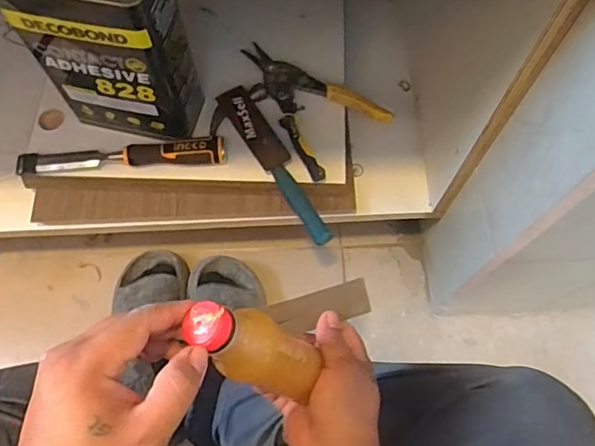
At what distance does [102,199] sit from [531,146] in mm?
545

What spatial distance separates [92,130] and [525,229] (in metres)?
0.590

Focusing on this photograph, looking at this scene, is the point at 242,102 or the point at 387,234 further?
the point at 387,234

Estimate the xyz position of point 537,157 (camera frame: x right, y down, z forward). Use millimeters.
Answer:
(212, -58, 447)

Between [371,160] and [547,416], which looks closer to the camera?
[547,416]

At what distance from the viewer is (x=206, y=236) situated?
85.2 centimetres

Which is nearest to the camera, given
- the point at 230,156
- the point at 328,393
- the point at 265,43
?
the point at 328,393

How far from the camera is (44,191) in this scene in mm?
707

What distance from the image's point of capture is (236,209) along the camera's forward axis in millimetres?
691

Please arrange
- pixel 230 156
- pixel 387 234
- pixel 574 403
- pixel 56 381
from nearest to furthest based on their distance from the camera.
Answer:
1. pixel 56 381
2. pixel 574 403
3. pixel 230 156
4. pixel 387 234

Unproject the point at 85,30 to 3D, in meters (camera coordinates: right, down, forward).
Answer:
(-0.219, -0.199, 0.528)

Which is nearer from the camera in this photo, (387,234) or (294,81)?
(294,81)

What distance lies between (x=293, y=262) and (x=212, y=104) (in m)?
0.285

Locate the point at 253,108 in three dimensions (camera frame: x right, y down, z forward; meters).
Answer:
(-0.061, -0.161, 0.715)

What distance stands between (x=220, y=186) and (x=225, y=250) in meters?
0.169

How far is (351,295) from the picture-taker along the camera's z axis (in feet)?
1.515

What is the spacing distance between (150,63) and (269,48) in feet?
0.826

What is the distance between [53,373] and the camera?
0.901 ft

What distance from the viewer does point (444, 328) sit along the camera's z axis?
81.3 cm

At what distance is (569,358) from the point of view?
2.655ft

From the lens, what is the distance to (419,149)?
75.2cm

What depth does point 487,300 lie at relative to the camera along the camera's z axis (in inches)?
30.27

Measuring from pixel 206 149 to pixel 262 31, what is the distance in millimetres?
236
